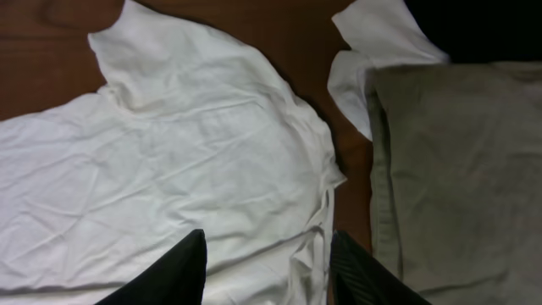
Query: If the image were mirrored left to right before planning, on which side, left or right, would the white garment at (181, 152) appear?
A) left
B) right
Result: B)
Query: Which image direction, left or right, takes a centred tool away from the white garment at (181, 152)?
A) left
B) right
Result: B)
